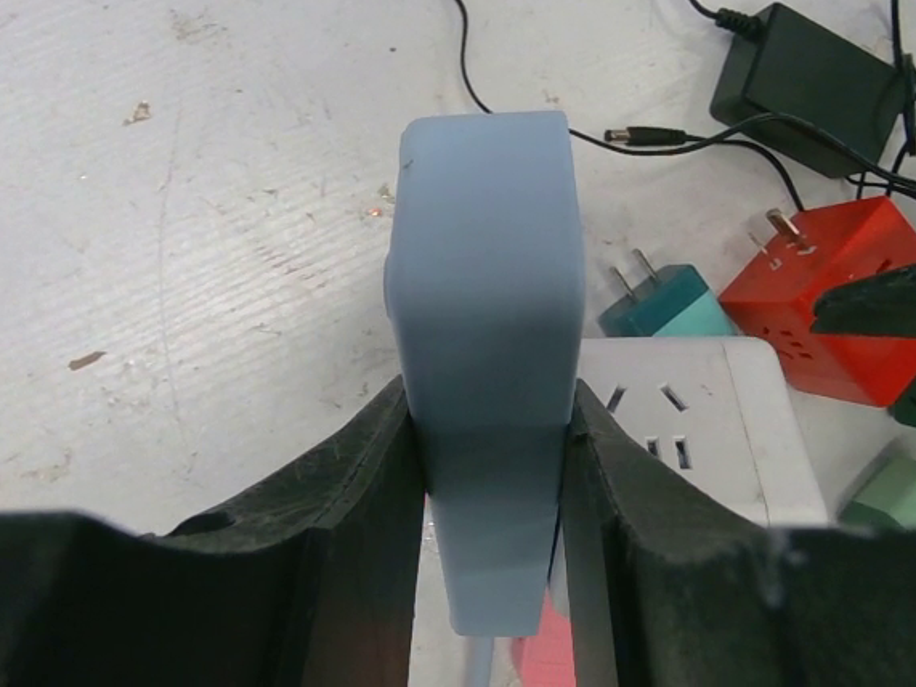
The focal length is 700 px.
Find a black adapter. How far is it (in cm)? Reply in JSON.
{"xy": [799, 73], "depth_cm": 28.4}
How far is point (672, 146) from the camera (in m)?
0.30
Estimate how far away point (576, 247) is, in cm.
9.5
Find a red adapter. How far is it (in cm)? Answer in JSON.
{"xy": [846, 241], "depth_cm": 25.9}
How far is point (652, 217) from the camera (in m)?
0.30
